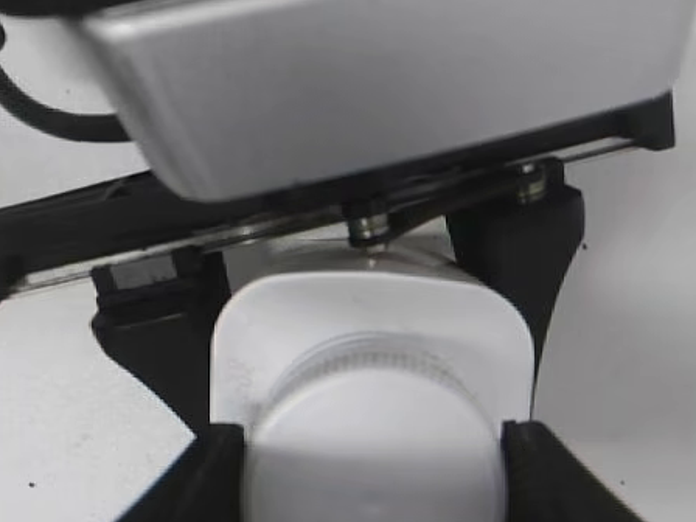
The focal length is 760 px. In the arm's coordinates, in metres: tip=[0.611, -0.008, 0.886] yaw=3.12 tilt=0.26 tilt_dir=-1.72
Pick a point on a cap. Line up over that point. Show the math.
Cap: at (370, 505)
Going straight down, the gripper lands at: (375, 481)
Error right in the image ~ -0.002 m
Error up in the image ~ 0.003 m
Image right, in the arm's axes = (cos(yaw), sin(yaw)) = (cos(3.12), sin(3.12)) = (-1.000, 0.022)
Image up, in the arm's axes = (-sin(yaw), cos(yaw)) = (-0.022, -1.000)
Move = error right * image right + error up * image up = -0.002 * (-1.000, 0.022) + 0.003 * (-0.022, -1.000) = (0.002, -0.003) m
Goal = tip + move = (0.611, -0.008) + (0.002, -0.003) = (0.613, -0.011) m
Distance to move = sqrt(0.002**2 + (-0.003)**2) = 0.004 m
Lined up to begin with (within 0.02 m)? 0.004 < 0.02, so yes
